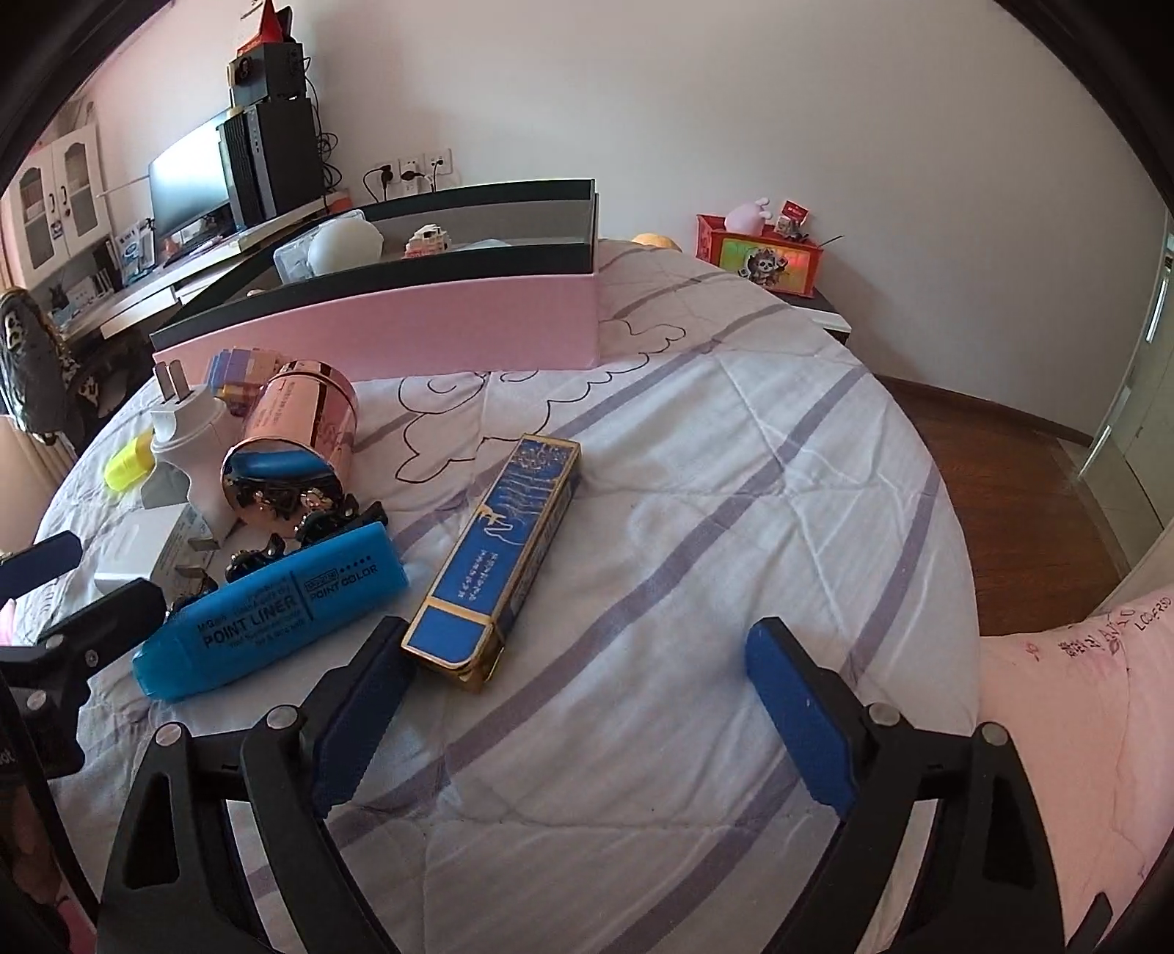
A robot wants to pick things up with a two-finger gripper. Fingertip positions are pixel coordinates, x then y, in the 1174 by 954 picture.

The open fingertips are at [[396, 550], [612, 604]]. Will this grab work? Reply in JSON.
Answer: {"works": false, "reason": "blocked"}

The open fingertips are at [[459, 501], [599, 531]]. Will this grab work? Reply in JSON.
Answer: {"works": true}

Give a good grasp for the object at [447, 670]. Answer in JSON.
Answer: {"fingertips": [[444, 531], [580, 573]]}

